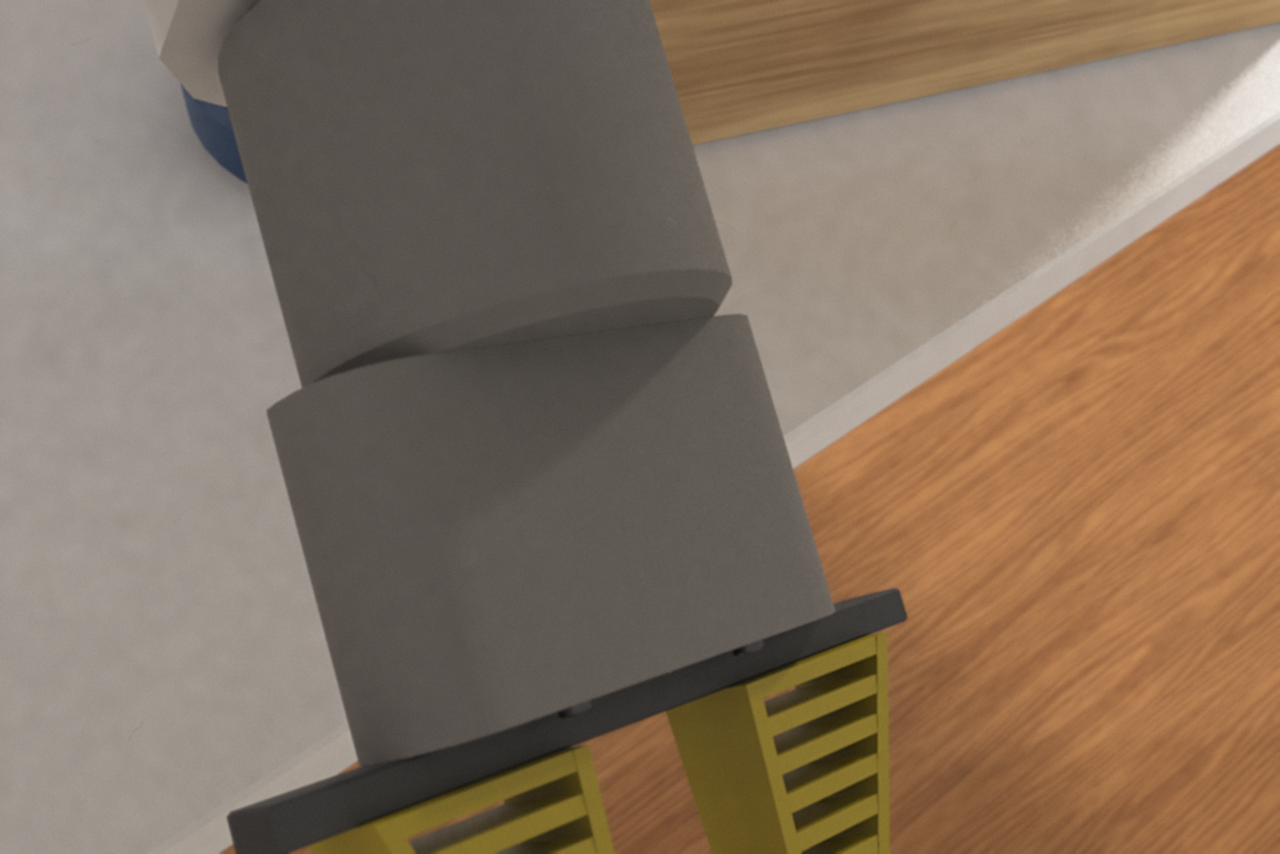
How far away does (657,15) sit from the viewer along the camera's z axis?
54.5cm

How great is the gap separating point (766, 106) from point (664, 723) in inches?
28.86

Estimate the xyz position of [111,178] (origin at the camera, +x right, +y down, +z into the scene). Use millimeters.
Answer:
(-206, -97, 581)

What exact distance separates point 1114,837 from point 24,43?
999mm

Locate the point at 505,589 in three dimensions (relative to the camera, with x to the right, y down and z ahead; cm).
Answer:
(-1.7, 2.1, 19.3)

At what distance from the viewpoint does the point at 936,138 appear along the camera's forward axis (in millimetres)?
626

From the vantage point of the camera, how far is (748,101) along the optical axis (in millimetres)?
600

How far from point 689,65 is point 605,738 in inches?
30.06

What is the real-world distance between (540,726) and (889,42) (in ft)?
1.50

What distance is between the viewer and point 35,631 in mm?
474

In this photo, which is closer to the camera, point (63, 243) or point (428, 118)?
point (428, 118)

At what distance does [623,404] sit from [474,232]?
36mm

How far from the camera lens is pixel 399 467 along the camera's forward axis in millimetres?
190

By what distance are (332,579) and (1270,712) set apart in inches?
49.28

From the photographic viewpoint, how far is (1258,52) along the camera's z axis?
2.199 feet

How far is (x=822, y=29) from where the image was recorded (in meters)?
0.58

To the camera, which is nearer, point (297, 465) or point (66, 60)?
point (297, 465)

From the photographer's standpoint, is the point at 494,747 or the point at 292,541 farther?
the point at 292,541

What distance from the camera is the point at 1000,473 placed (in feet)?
4.58

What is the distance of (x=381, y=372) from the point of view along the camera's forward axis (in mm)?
191

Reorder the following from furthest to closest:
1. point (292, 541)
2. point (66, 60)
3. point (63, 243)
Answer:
point (66, 60), point (63, 243), point (292, 541)

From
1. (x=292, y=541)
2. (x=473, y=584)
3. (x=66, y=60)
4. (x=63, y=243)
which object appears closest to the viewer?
(x=473, y=584)

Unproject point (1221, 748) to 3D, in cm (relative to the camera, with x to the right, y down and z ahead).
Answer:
(49.1, 27.1, 125.7)
